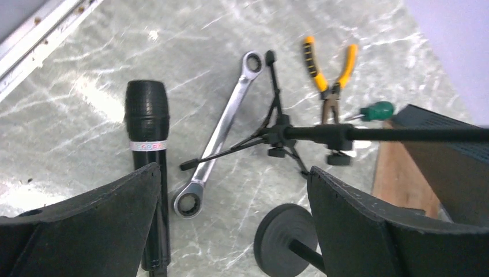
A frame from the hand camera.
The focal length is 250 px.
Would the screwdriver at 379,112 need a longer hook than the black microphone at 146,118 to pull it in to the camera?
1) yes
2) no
1

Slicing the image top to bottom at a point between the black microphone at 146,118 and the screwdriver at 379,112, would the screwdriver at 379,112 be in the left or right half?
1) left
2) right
2

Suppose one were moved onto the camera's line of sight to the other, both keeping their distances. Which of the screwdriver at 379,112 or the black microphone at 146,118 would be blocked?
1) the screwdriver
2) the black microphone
1

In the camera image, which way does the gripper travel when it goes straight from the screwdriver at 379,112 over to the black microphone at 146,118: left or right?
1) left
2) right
1

